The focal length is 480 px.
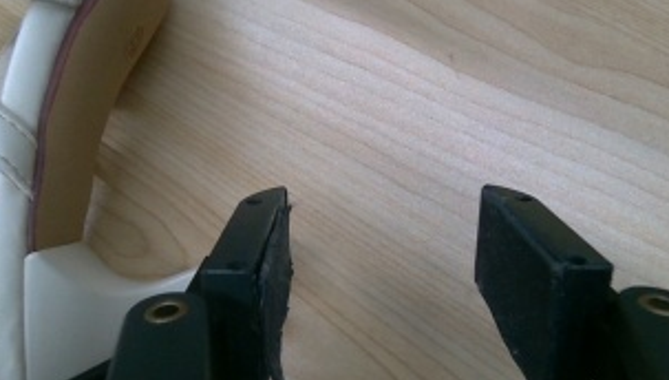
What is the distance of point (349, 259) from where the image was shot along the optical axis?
14.6 centimetres

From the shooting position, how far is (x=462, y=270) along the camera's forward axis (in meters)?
0.144

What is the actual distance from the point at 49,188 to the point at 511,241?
3.85 inches

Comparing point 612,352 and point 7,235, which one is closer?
point 612,352

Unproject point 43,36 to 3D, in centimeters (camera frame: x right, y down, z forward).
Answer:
(-6.2, -3.3, 10.3)

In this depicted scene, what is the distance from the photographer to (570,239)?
0.076 metres

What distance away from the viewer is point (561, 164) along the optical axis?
0.151 meters

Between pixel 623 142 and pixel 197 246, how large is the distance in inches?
5.51

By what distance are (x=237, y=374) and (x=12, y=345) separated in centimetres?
5.5

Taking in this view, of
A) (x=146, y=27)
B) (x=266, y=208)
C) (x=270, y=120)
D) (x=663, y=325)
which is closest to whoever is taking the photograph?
(x=663, y=325)

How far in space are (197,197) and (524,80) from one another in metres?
0.114

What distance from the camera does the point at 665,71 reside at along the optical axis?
0.519ft

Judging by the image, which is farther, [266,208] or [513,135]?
[513,135]

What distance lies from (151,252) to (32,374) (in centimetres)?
5.4

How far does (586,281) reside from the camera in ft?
0.225

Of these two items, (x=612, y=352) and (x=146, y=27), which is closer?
(x=612, y=352)

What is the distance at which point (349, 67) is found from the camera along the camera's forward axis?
0.162 metres

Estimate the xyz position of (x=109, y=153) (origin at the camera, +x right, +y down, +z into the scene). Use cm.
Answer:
(-7.3, -1.2, 15.8)

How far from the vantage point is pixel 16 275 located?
0.098 meters

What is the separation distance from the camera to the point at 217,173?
0.508ft

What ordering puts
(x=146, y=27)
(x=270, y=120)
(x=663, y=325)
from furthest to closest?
(x=270, y=120) → (x=146, y=27) → (x=663, y=325)

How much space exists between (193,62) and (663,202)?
6.29 inches

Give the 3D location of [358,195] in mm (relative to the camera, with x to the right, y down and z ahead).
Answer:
(8, 2, 151)
